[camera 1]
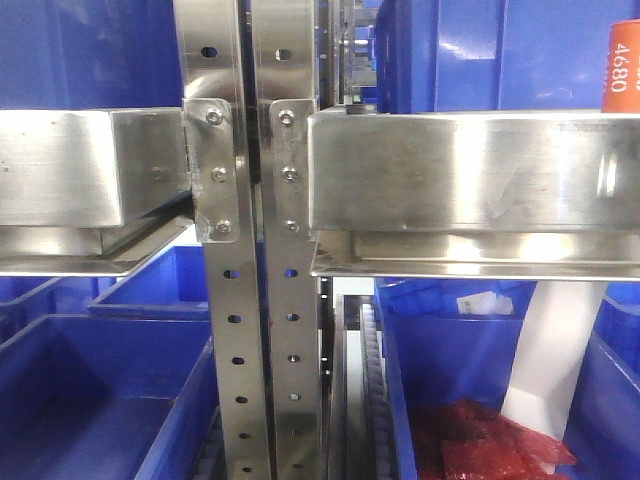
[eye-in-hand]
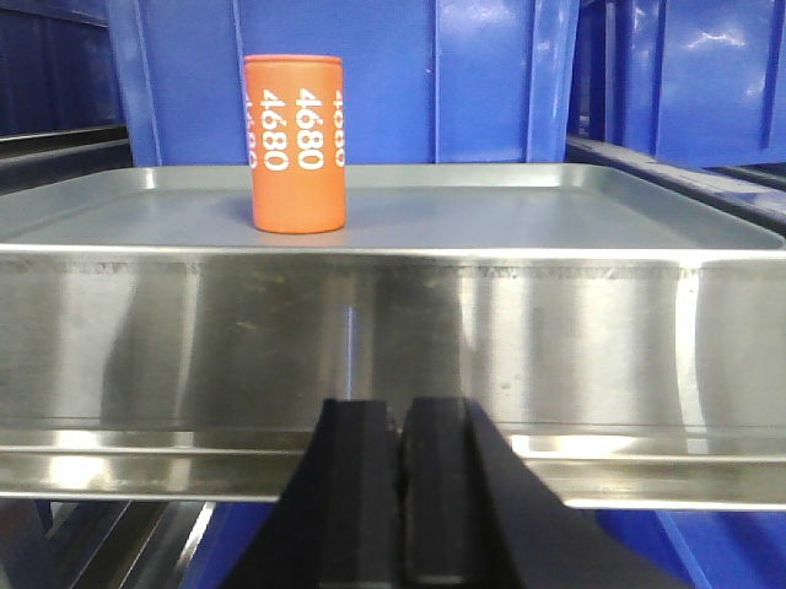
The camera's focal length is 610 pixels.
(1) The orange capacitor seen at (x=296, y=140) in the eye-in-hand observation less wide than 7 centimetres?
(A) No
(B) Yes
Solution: (B)
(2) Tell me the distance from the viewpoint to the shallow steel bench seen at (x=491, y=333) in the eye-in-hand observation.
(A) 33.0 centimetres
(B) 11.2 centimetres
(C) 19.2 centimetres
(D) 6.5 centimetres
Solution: (C)
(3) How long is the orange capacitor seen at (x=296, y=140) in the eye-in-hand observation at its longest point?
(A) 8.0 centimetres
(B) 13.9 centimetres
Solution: (A)
